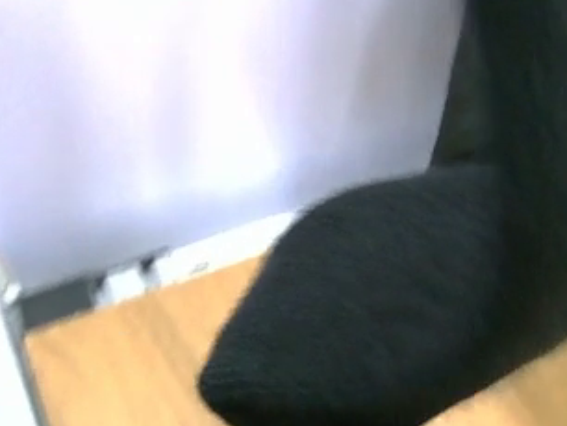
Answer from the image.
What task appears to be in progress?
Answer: Apparently handling a fabric item.
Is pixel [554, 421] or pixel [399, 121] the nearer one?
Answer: Pixel [554, 421]
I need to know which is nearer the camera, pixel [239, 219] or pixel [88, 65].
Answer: Pixel [88, 65]
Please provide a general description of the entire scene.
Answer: A large, dark, soft-looking fabric item fills much of the right side and lower centre of the view, above a light orange-brown surface with a wood-like appearance. Behind it is a pale, slightly lavender upright surface with a white strip and some dark patches along its base. The image is rather blurry.
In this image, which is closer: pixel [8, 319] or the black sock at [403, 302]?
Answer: The black sock at [403, 302]
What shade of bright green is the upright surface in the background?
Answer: It is not green; it is pale whitish lavender.
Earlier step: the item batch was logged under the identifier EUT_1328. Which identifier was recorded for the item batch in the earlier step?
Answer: EUT_1328
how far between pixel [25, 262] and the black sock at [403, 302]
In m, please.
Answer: Around 0.398 meters
